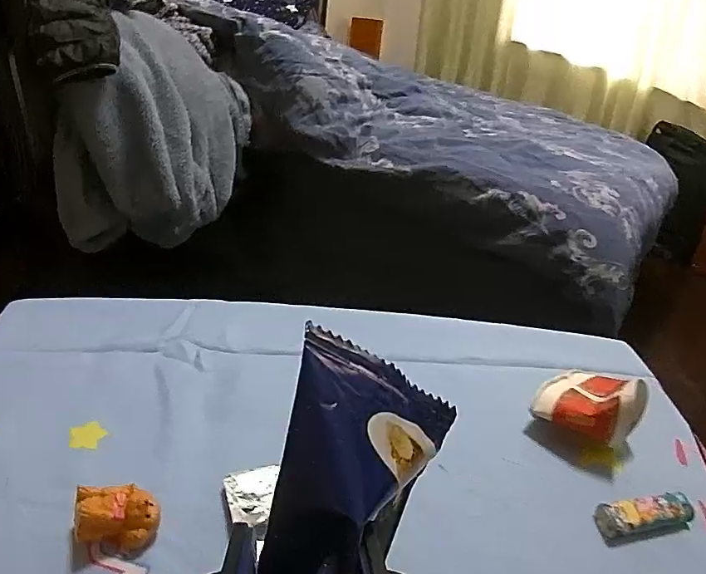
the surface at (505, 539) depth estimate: 23.4 cm
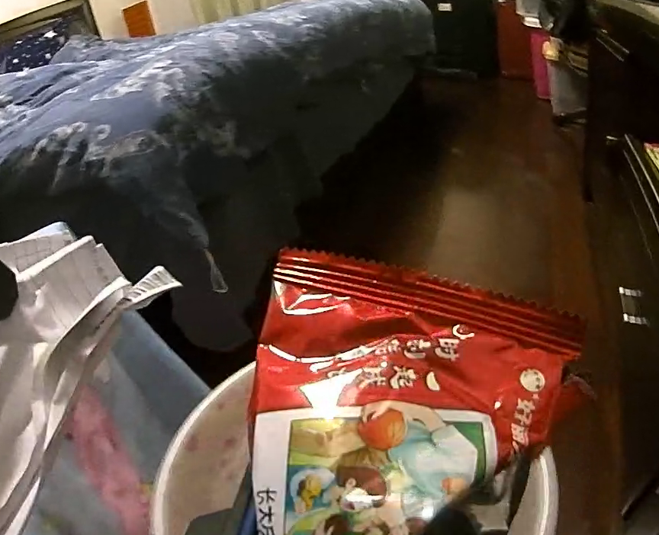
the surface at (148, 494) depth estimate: 30.6 cm
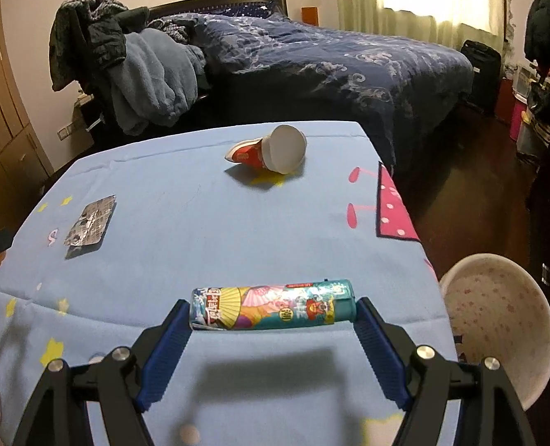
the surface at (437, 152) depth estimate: 120.1 cm
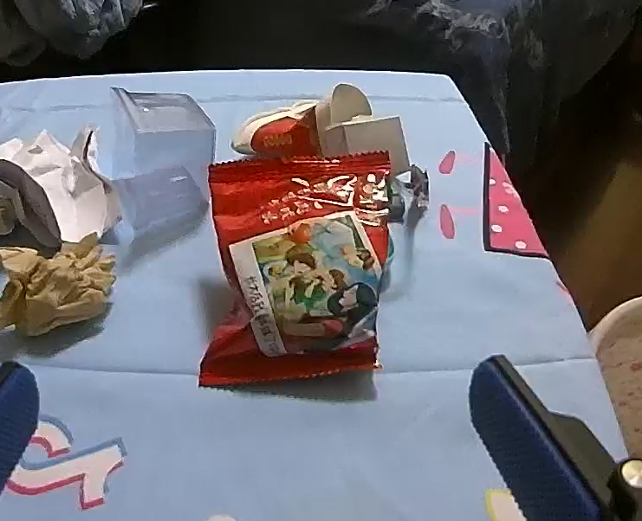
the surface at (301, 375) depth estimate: 21.4 cm
